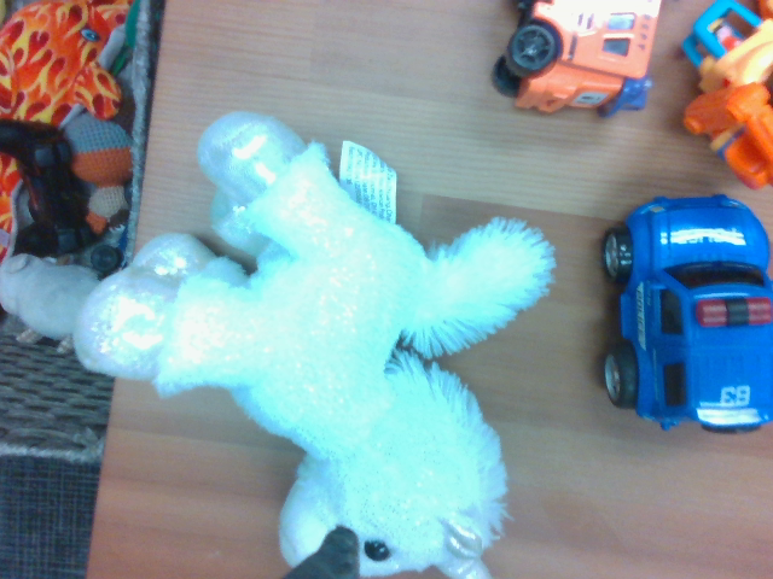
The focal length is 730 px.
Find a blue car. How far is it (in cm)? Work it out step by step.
Pixel: (692, 314)
Edges: (685, 199), (690, 419)
Size in pixels = sqrt((690 - 685)^2 + (419 - 199)^2) = 220 px
Physical size ≈ 9.5 cm
Depth = focal length * physical size / size in pixels = 730 * 9.5 / 220 = 31.5 cm
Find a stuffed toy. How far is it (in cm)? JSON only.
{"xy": [326, 351], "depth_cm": 27.2}
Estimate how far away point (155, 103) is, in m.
0.339
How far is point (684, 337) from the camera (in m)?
0.292
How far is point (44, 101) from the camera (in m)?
0.744
